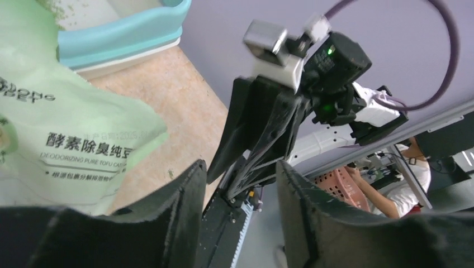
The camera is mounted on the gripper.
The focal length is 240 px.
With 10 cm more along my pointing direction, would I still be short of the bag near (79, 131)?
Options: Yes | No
No
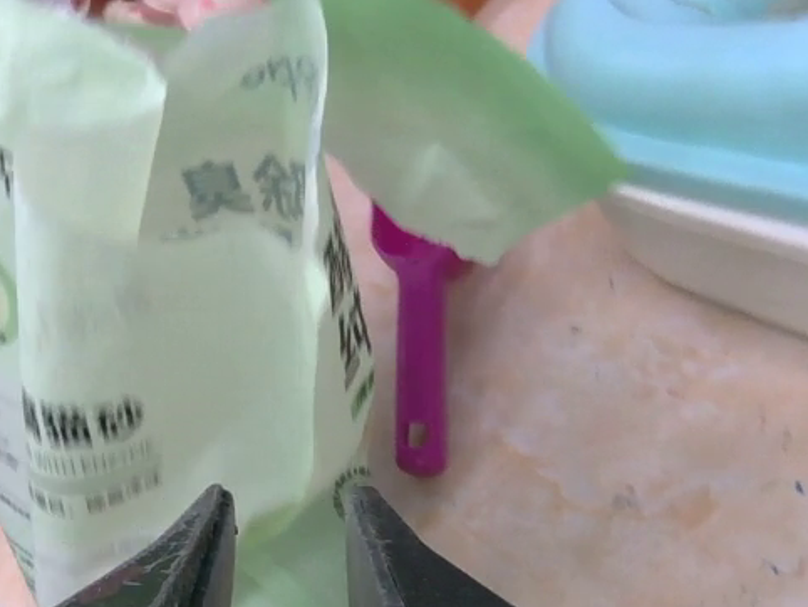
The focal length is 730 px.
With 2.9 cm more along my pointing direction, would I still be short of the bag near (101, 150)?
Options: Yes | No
Yes
